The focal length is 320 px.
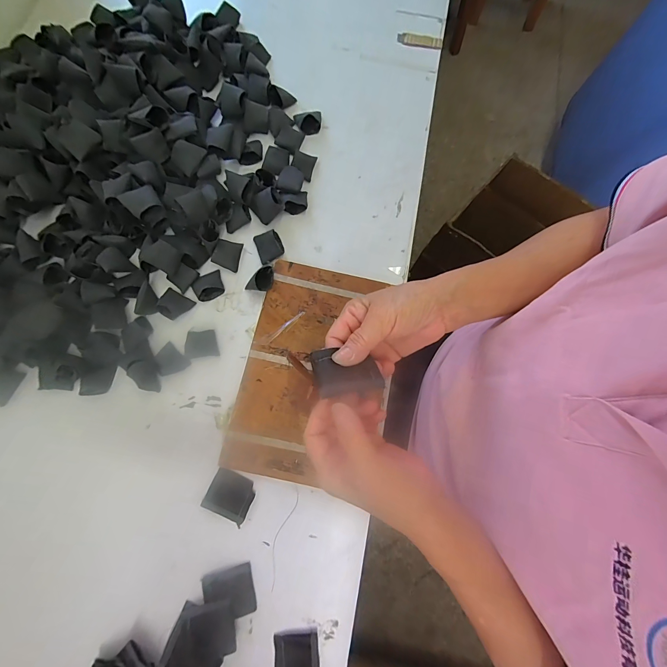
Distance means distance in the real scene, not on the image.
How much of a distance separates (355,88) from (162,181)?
0.343m

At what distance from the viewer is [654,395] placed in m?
0.175

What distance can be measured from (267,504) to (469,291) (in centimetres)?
33.0

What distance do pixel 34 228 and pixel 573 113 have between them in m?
1.861

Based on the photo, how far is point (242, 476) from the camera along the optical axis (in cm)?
39.1

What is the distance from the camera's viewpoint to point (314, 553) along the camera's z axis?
38.2 centimetres

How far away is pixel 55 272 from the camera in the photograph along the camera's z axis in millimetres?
424

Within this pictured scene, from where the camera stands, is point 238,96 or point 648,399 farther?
point 238,96

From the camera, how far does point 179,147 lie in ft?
1.442

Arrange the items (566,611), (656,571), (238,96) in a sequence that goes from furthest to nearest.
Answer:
1. (238,96)
2. (566,611)
3. (656,571)

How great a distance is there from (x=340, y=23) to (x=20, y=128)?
53.0 cm

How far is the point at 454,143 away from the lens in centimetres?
143.1

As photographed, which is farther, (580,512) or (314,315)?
(314,315)

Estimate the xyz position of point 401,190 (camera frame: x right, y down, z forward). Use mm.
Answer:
(103, -218, 493)

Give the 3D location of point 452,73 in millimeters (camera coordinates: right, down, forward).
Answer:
(559, -1217, 1519)

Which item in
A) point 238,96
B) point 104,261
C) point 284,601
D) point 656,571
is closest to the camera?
point 656,571

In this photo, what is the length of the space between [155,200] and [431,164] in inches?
51.96

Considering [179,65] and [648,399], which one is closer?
[648,399]

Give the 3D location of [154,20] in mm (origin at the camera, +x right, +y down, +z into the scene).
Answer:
(-270, -474, 490)

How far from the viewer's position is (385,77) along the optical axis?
545mm

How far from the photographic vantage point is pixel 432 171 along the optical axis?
55.20 inches

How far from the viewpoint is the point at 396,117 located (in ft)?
1.719

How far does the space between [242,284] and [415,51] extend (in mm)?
513
